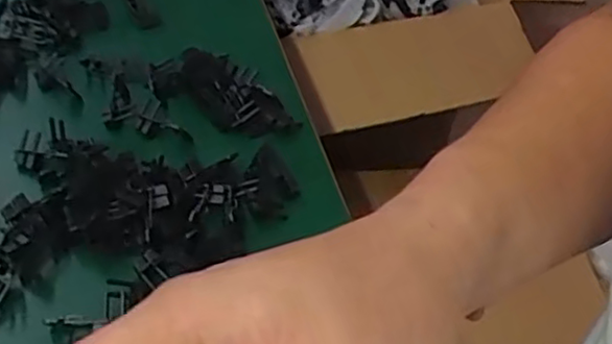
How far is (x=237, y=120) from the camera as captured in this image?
1.653 ft

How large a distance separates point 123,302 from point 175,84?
0.188 metres

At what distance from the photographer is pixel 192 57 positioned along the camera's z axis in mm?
529

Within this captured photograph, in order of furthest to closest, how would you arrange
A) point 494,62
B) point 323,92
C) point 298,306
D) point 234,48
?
point 494,62, point 323,92, point 234,48, point 298,306

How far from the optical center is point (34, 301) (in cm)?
39.9

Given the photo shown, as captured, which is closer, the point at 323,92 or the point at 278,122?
the point at 278,122

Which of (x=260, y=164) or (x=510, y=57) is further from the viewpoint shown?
(x=510, y=57)

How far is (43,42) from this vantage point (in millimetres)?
531

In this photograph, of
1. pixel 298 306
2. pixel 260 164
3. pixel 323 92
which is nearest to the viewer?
pixel 298 306

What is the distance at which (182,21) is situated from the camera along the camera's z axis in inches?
23.12

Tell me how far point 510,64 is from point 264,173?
83.4 cm

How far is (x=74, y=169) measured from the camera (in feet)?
1.466

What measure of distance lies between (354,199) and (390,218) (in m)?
0.972

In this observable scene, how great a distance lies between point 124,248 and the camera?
41.1 centimetres

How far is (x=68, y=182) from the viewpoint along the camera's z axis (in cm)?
44.4

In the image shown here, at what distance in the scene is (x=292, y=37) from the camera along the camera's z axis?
1058 mm

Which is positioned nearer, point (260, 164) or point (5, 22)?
point (260, 164)

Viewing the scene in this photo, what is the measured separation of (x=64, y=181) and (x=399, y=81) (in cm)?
76.4

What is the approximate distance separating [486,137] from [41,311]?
259 mm

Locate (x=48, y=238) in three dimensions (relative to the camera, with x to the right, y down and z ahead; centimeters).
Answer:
(-15.2, 3.9, 41.8)

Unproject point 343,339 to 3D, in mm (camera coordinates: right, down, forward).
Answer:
(10, 46, 199)

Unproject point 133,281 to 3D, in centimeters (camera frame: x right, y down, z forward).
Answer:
(-9.7, 6.2, 40.1)

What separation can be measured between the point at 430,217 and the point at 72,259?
24.8 cm
